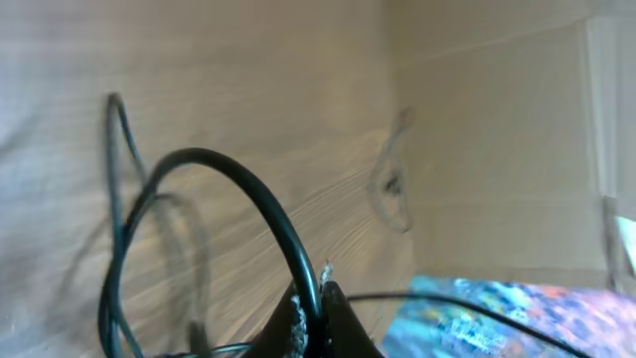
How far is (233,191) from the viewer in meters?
0.349

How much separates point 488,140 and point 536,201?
0.179 m

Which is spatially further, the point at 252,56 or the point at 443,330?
the point at 443,330

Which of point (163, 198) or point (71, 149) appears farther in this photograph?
point (163, 198)

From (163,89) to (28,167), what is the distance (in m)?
0.122

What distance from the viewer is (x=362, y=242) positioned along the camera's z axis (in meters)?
0.624

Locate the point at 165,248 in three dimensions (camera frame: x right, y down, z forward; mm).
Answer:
(-132, 59, 276)

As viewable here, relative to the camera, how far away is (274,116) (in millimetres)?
423

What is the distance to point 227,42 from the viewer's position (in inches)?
14.17

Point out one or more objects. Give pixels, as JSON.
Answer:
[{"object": "cable", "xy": [261, 195]}]

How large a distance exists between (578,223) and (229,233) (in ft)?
2.570

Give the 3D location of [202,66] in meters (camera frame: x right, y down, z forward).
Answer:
(-0.119, -0.115, 0.328)

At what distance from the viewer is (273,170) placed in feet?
1.347

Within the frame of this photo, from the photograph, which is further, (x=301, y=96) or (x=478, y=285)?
(x=478, y=285)

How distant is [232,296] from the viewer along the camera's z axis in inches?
13.16

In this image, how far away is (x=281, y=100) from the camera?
43.9 cm

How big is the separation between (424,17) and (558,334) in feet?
2.804

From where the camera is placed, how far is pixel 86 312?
221 millimetres
